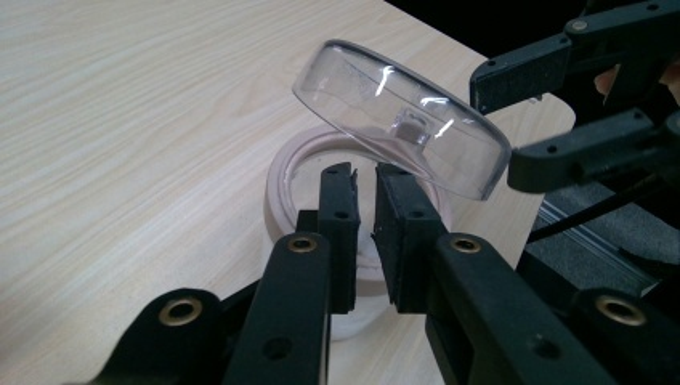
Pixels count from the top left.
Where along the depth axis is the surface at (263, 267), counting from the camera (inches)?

approximately 8.4 inches

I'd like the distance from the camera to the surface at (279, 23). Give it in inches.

approximately 15.0 inches

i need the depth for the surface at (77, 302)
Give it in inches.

approximately 7.2 inches

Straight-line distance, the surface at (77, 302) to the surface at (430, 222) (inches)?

approximately 7.7 inches

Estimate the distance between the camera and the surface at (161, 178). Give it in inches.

approximately 9.3 inches

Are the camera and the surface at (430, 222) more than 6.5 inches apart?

no

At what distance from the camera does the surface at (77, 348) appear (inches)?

approximately 6.7 inches

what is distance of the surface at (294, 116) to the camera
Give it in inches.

approximately 11.8 inches

